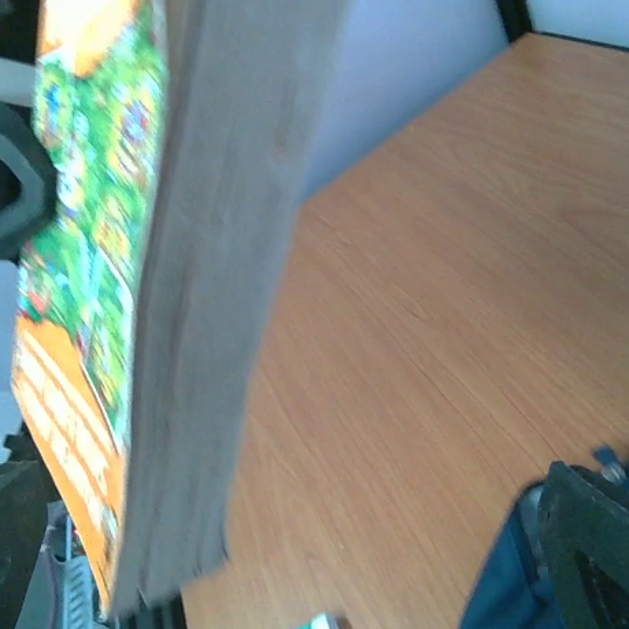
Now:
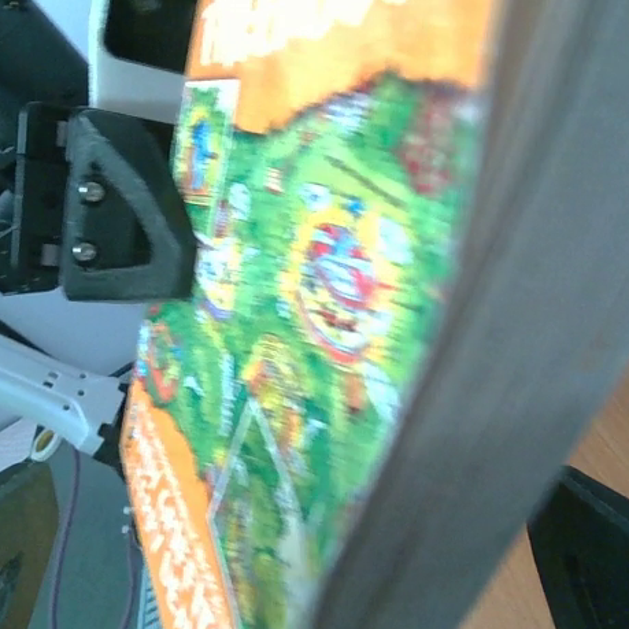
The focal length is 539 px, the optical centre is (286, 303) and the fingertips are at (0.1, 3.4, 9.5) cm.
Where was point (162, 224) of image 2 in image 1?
[27, 164]
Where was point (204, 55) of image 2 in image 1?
[49, 35]
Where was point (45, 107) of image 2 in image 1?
out of view
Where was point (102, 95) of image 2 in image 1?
out of view
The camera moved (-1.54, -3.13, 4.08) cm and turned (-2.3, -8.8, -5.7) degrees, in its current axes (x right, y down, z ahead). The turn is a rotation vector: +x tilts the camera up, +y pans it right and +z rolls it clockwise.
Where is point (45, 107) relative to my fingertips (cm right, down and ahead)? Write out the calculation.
In image 1: out of view, so can't triangulate
Estimated depth ≈ 19.0 cm
Right of the camera = (x - centre x) · depth / focal length = (45 - 286) · 19.0 / 539 = -8.5 cm
Down from the camera = (y - centre y) · depth / focal length = (107 - 303) · 19.0 / 539 = -6.9 cm
Offset = (right, down, depth) - fingertips = (-8.5, -6.9, 19.0) - (0.1, 3.4, 9.5) = (-8.6, -10.3, 9.5) cm
Would the fingertips close on that exact spot? no
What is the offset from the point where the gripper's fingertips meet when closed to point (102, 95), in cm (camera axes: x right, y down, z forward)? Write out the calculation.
In image 1: out of view, so can't triangulate
Estimated depth ≈ 18.7 cm
Right of the camera = (x - centre x) · depth / focal length = (102 - 286) · 18.7 / 539 = -6.4 cm
Down from the camera = (y - centre y) · depth / focal length = (95 - 303) · 18.7 / 539 = -7.2 cm
Offset = (right, down, depth) - fingertips = (-6.4, -7.2, 18.7) - (0.1, 3.4, 9.5) = (-6.5, -10.6, 9.2) cm
Would the fingertips close on that exact spot? no
